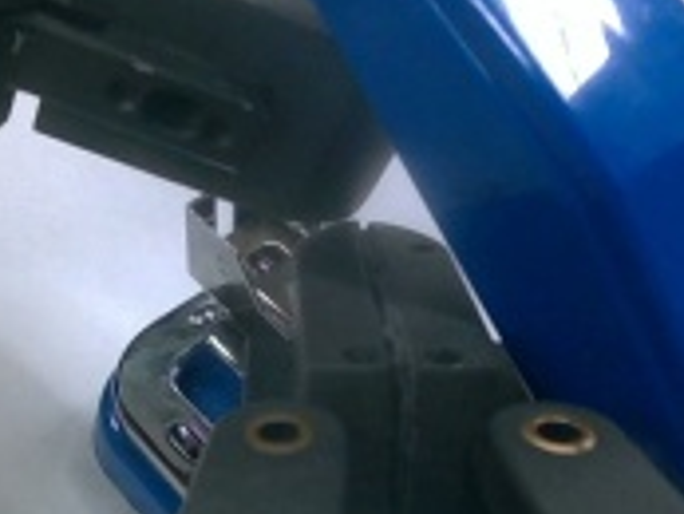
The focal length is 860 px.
camera-to-stapler at <618, 164> distance: 6.3 cm.
closest between the point at <203, 199> and the point at <235, 25>: The point at <235, 25>.
depth offset the point at <108, 500> relative to the point at <203, 88>: 4.7 cm.
camera-to-point at <547, 330> distance: 7.2 cm.
viewer distance to the point at <215, 57>: 8.9 cm.
the stapler at <618, 164>–the point at <547, 330> distance: 1.6 cm.
depth reading for the point at <136, 326>: 16.0 cm.
